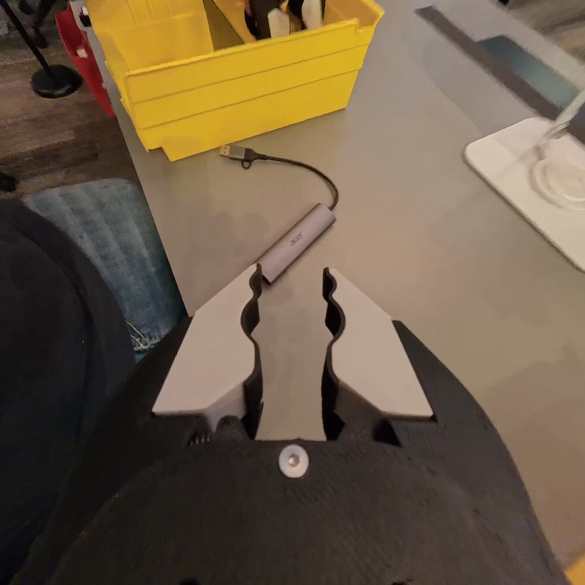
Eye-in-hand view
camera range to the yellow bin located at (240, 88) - 26.9 cm
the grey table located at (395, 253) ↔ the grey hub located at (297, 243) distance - 11.4 cm
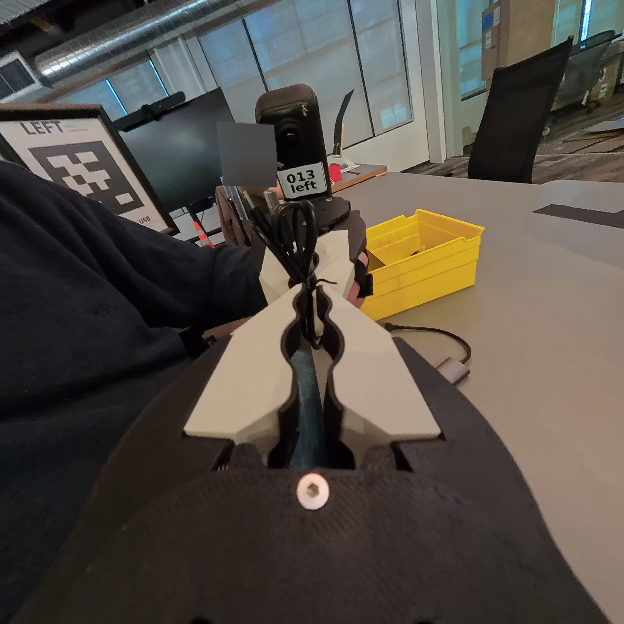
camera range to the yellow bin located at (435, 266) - 42.1 cm
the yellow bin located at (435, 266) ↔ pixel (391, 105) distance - 546.9 cm
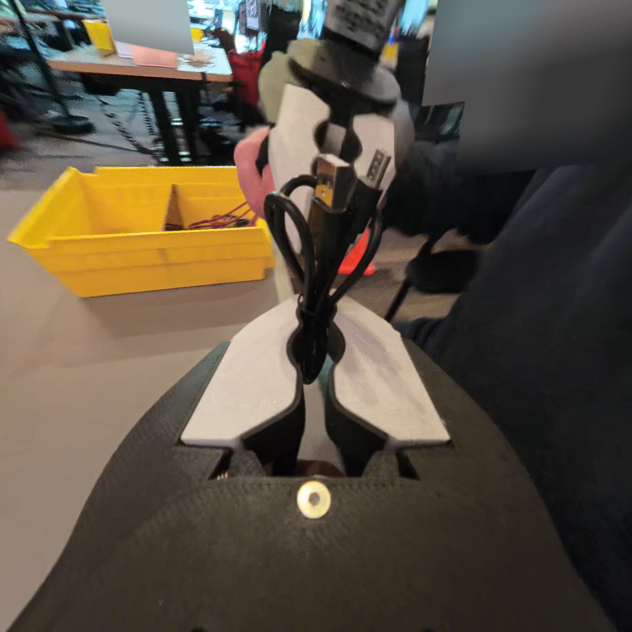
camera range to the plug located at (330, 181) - 7.7 cm
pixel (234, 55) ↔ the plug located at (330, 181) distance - 256.3 cm
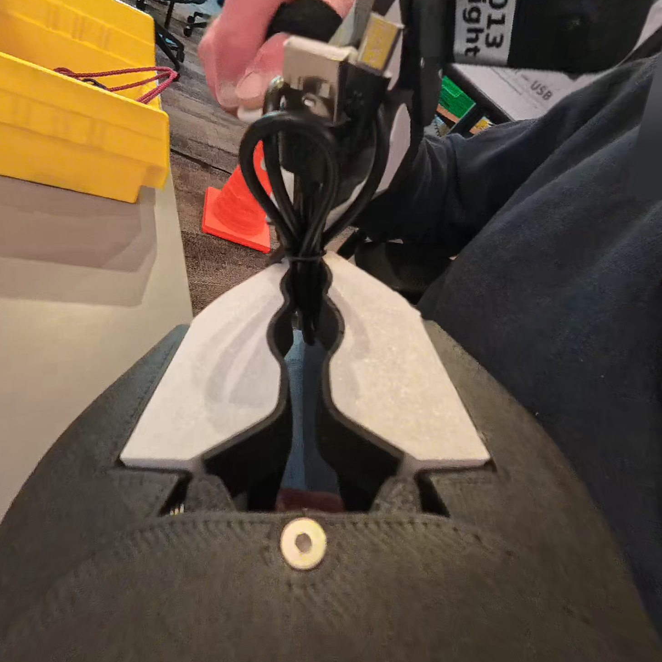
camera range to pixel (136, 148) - 27.4 cm
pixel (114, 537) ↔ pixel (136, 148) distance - 31.0 cm
